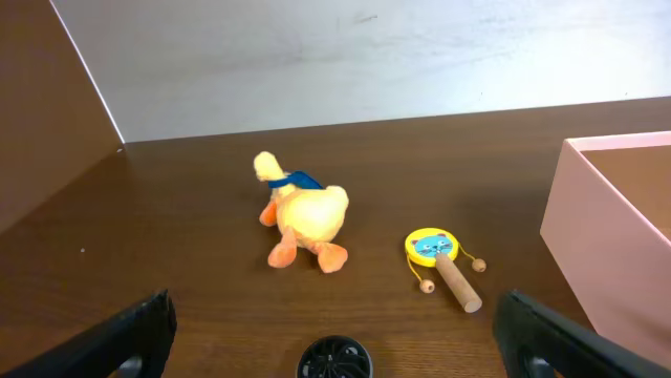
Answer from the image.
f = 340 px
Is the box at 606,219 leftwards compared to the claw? No.
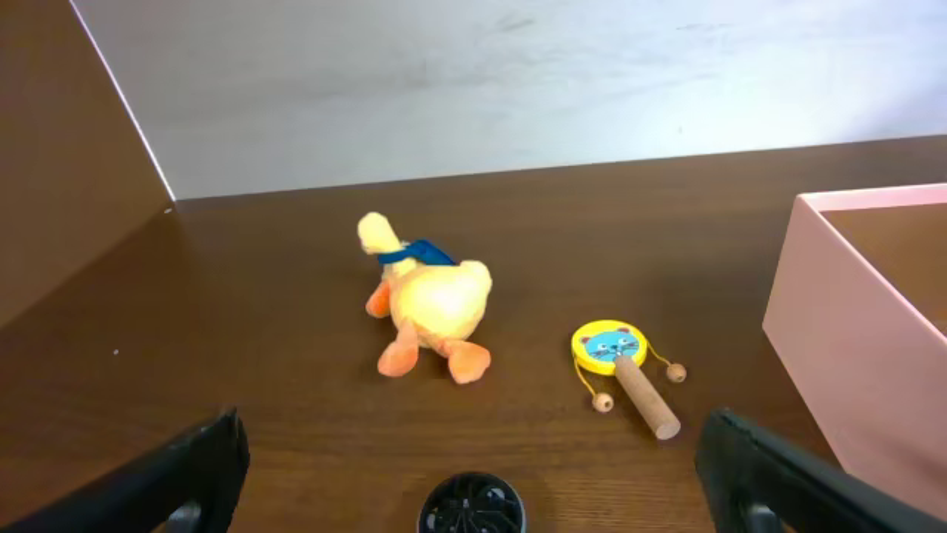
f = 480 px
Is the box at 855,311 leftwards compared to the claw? No.
